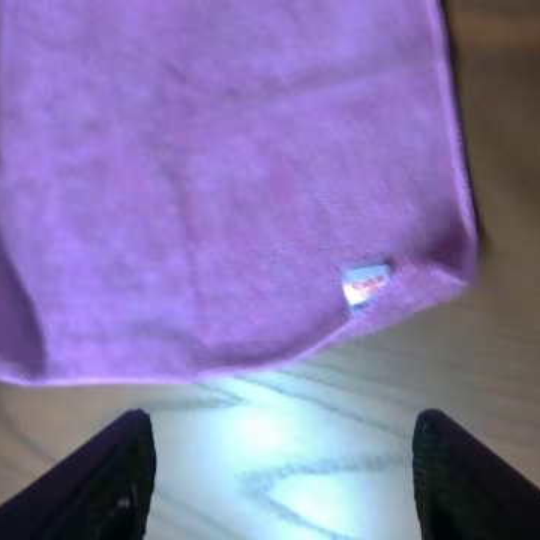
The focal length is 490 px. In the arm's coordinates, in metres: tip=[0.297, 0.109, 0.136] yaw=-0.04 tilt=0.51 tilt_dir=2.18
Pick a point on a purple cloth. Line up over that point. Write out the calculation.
Purple cloth: pixel (207, 158)
Going straight down, the gripper lands at: (376, 331)
Error right in the picture ~ -0.091 m
Error up in the picture ~ 0.088 m
Picture right, in the arm's axes = (cos(yaw), sin(yaw)) = (cos(-0.04), sin(-0.04)) = (0.999, -0.040)
Picture up, in the arm's axes = (-sin(yaw), cos(yaw)) = (0.040, 0.999)
Move = error right * picture right + error up * picture up = -0.091 * (0.999, -0.040) + 0.088 * (0.040, 0.999) = (-0.087, 0.092) m
New position = tip + move = (0.297, 0.109) + (-0.087, 0.092) = (0.210, 0.201) m
Length of the move = sqrt((-0.087)**2 + 0.092**2) = 0.127 m
Lined up before the move (within 0.02 m)? 0.127 >= 0.02, so no
